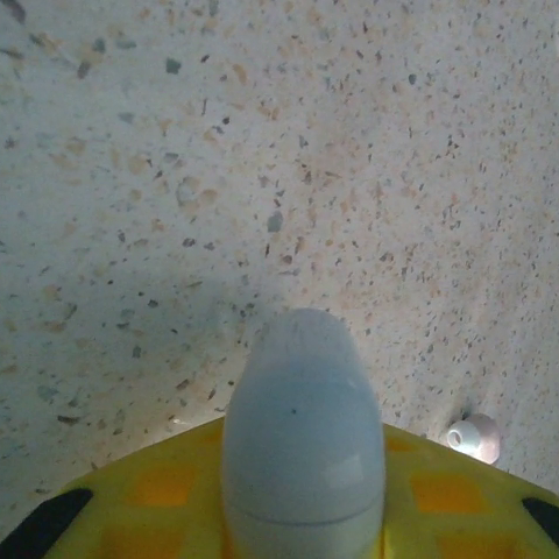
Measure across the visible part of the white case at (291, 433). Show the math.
Physical size ≈ 2.0 cm
Opposite edges: (224, 433), (383, 433)
Size in the image = 383 - 224 = 159 px
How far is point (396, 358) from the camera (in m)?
0.15
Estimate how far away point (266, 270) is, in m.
0.11
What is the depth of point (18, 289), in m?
0.07
